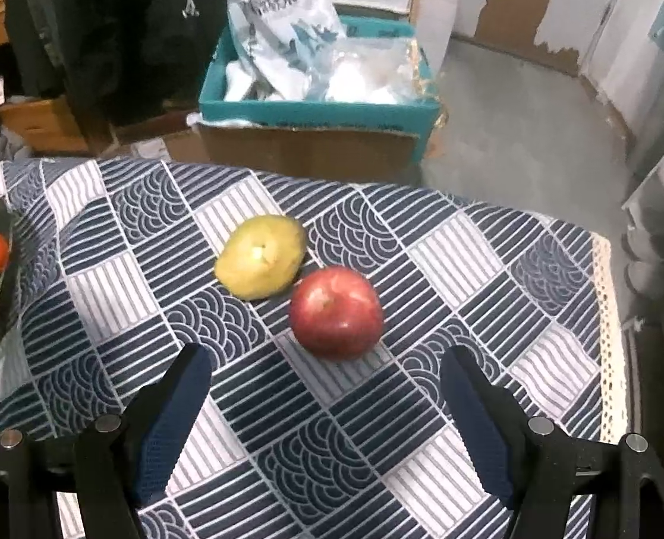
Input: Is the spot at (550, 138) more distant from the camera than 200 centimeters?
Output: nope
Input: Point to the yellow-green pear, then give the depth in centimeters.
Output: (260, 257), 27.0 centimeters
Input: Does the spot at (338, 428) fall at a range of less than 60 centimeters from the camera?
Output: yep
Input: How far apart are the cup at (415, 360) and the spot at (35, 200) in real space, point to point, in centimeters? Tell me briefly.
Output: I'd need a view that shows the cup, and this one doesn't.
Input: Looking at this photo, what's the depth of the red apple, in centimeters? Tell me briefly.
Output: I'd estimate 25.5 centimeters.
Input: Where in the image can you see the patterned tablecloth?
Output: (318, 460)
